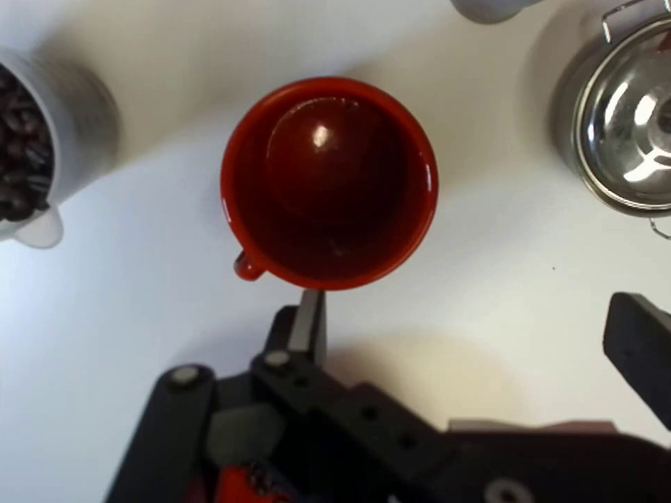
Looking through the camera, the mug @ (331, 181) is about 30.0 cm away.
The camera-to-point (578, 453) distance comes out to 8.8 cm.
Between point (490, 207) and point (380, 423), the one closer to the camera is point (380, 423).
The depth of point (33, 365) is 33.4 cm.
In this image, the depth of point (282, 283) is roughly 32.3 cm.
